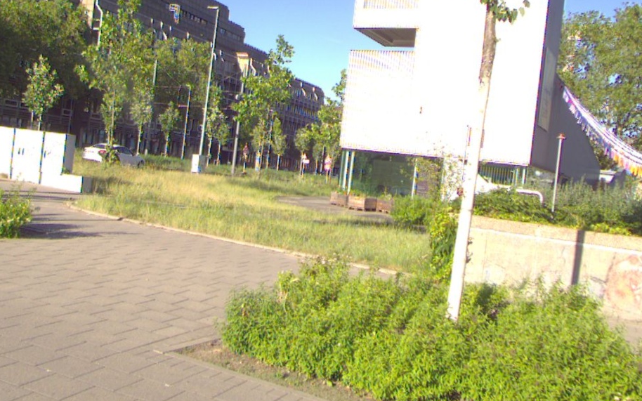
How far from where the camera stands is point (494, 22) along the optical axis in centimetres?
534

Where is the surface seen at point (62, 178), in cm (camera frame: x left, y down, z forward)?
(702, -56, 1833)

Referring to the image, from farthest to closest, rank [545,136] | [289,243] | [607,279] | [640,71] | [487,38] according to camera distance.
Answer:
1. [640,71]
2. [545,136]
3. [289,243]
4. [607,279]
5. [487,38]

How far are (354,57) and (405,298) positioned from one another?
30.8 m

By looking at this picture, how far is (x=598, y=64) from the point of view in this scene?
70.8 metres

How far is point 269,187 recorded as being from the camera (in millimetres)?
33900

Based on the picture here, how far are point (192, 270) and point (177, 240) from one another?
2.27 m

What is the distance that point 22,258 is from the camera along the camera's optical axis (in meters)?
7.36

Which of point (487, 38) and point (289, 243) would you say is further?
point (289, 243)

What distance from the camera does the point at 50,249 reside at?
8.06 m

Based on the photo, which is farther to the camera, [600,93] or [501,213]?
[600,93]

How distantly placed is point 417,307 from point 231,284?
224cm

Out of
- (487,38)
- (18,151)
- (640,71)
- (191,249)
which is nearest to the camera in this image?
(487,38)

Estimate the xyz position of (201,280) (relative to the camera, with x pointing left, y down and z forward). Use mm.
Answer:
(1293, 829, 7431)

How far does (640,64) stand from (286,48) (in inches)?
1938

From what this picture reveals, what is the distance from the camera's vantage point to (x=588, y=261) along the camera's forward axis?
8509 millimetres

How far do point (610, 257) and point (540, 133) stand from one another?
86.4 ft

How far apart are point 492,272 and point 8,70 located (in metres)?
68.3

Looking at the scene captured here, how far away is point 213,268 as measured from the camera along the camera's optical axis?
26.4ft

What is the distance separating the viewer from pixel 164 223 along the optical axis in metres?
11.6

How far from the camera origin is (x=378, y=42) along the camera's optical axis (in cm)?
3873

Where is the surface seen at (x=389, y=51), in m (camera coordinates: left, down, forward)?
(-3.40, -7.21, 34.86)

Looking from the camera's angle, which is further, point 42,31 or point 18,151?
point 42,31
